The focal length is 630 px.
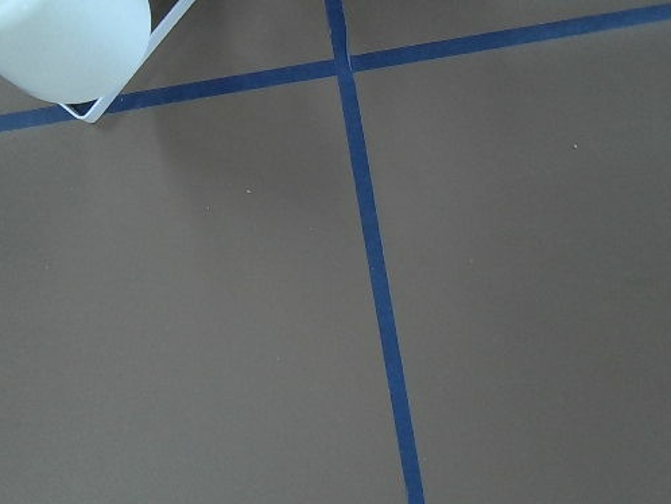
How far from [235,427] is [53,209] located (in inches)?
6.56

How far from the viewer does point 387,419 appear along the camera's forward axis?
37.0 centimetres

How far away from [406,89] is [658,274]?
181 millimetres

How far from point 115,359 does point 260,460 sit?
0.104 m

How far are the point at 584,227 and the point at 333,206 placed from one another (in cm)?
14.6

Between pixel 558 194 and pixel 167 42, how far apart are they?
24.4 centimetres

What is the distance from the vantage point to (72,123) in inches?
14.25

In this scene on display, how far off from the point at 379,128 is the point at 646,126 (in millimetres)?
155

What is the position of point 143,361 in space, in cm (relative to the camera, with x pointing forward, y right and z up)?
(36.7, -11.2, -6.4)

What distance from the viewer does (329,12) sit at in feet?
1.185

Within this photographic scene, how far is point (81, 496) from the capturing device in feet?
1.214

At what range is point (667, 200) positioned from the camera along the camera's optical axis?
36.7 cm

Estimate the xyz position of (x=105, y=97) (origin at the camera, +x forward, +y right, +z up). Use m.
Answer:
(0.356, -0.133, 0.089)

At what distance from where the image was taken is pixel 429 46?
0.362 m

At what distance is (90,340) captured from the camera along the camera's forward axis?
367 millimetres

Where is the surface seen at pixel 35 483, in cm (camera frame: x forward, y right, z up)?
(36.9, -17.7, -13.6)

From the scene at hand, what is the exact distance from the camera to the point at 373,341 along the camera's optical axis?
368 mm

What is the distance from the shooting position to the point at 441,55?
363 millimetres
